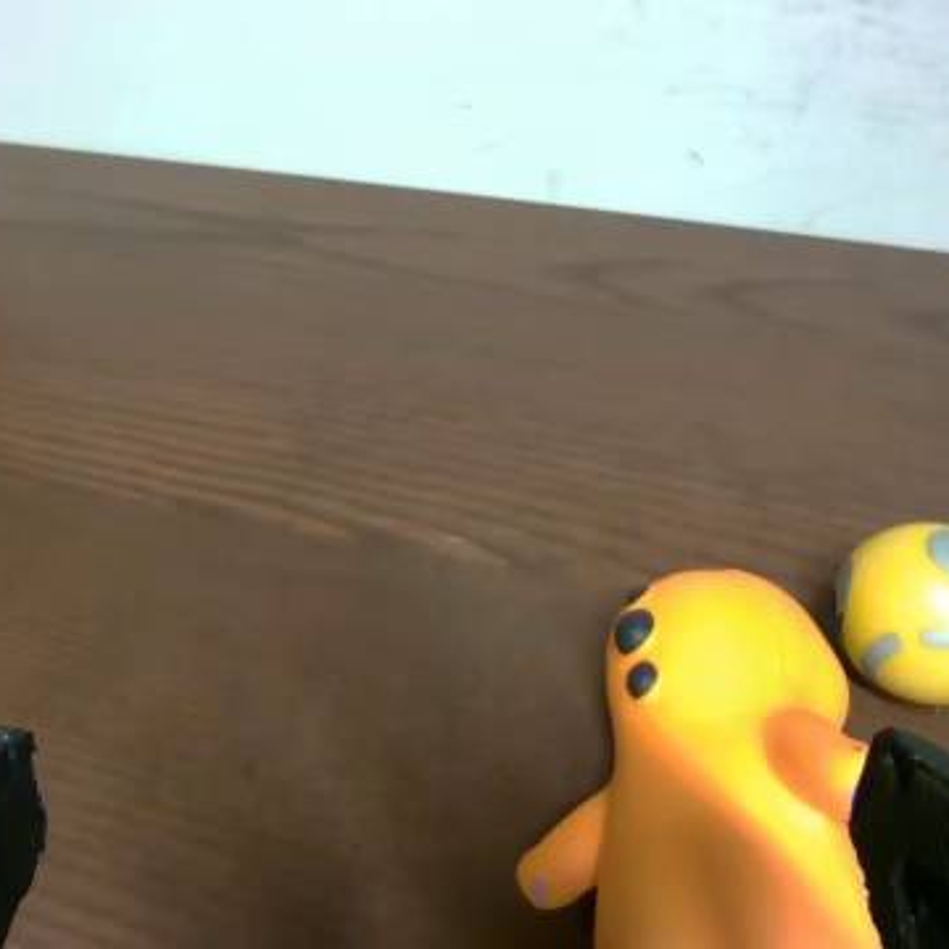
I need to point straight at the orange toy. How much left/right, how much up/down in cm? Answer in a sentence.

To point right at the orange toy, I need to shift 6.1cm right and 8.3cm down.

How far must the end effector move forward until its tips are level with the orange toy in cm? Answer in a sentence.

The forward offset of the orange toy from the gripper's fingertips along the gripper's axis is 6.3cm.

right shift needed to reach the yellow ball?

yes

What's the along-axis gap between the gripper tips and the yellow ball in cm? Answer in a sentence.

Only counting the approach direction, the yellow ball is forward of the fingertip plane by 14.4cm.

